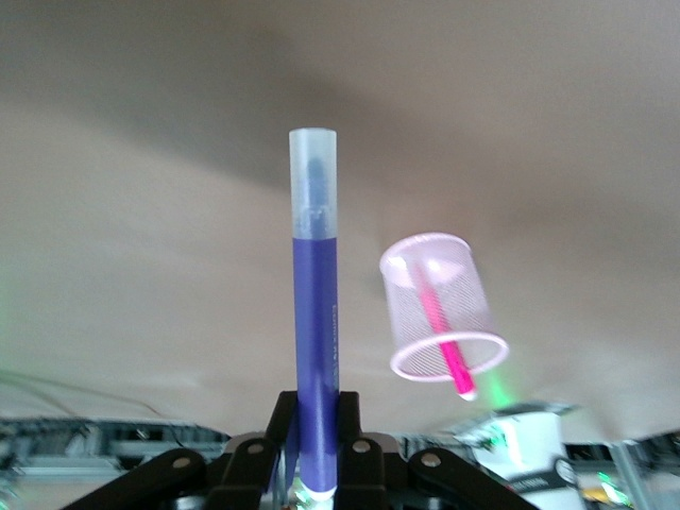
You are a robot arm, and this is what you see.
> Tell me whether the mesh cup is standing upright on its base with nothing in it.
No, the mesh cup is lying on its side with a pink pen in it.
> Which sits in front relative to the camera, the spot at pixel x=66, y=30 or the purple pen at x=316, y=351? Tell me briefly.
Looks like the purple pen at x=316, y=351.
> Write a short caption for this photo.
Robot gripper holding a marker near a mesh cup
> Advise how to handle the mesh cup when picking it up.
Grip it gently, keeping the pen from sliding out.
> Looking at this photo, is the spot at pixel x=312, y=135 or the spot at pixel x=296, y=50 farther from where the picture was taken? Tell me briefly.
The spot at pixel x=296, y=50.
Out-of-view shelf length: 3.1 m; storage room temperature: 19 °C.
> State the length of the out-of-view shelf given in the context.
The out-of-view shelf is 3.1 m long.
